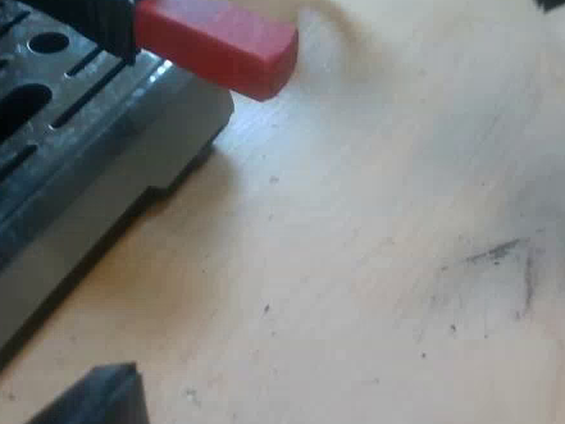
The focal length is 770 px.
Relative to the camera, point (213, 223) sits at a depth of 0.387 m.
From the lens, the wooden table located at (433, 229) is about 0.390 m away.
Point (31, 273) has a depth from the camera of 0.313 m.
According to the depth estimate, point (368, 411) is 0.317 m from the camera.
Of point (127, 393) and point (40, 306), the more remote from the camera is point (40, 306).
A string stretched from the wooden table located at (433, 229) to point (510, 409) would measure 0.104 m.
